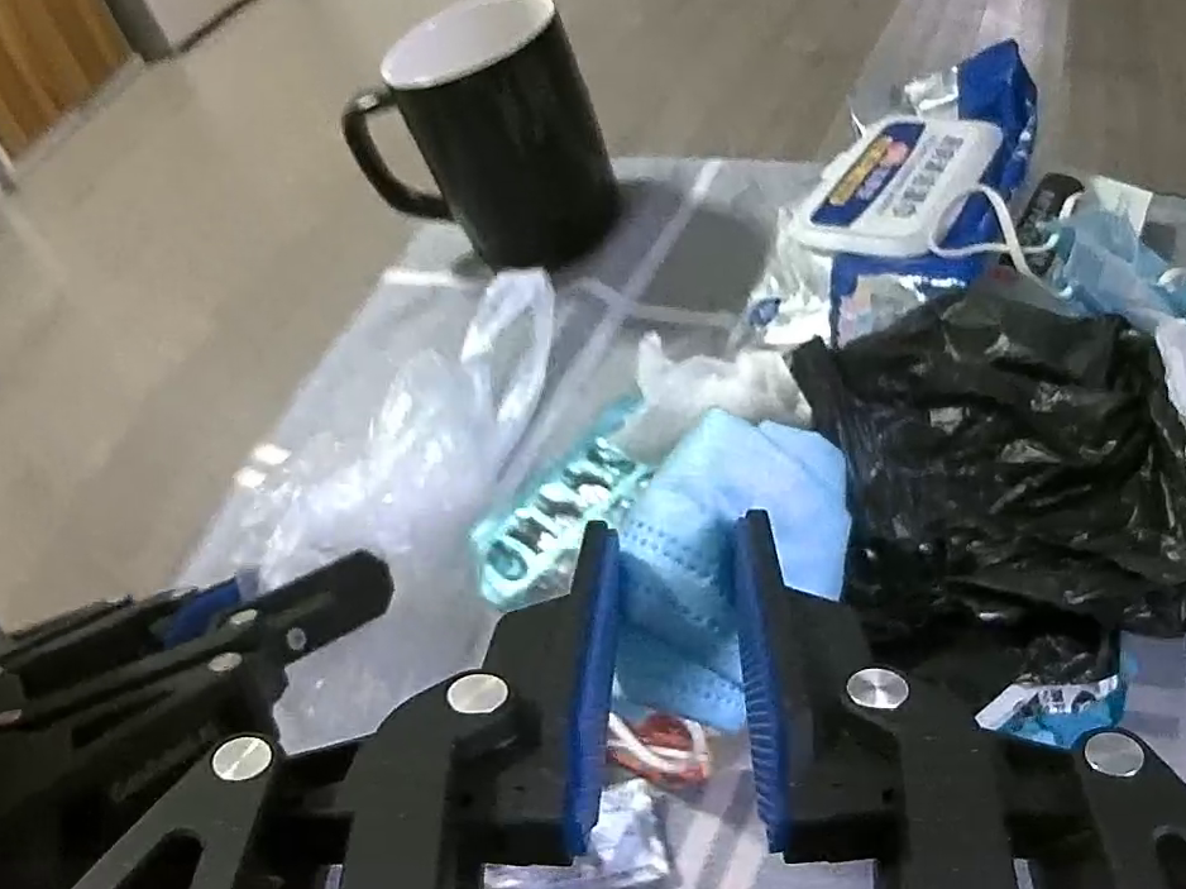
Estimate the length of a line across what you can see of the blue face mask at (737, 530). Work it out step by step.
Physical size: about 5.6 cm
Endpoints: (693, 718), (763, 425)
Size in the image = sqrt((763 - 693)^2 + (718 - 425)^2) = 301 px
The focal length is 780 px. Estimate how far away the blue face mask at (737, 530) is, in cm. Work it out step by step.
Depth = focal length * physical size / size in the image = 780 * 5.6 / 301 = 14.5 cm
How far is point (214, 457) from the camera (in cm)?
70.6
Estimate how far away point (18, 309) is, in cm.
118.5
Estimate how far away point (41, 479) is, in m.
0.78
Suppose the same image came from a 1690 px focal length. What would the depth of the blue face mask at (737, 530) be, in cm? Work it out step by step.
Depth = focal length * physical size / size in the image = 1690 * 5.6 / 301 = 31.4 cm
